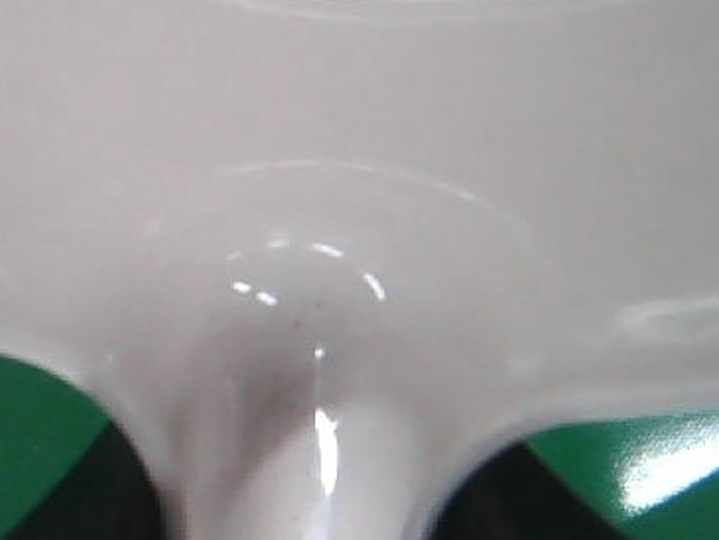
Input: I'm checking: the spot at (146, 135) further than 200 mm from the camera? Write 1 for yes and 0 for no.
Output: 0
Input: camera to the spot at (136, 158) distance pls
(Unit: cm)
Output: Depth: 12.0 cm.
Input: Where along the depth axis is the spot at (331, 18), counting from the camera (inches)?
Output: I'd say 5.2 in.
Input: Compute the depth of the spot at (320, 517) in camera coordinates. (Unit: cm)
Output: It's 10.6 cm away.
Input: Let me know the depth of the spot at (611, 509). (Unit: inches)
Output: The camera is 8.8 in from the spot at (611, 509).
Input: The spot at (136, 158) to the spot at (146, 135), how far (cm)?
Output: I'd say 0.6 cm.
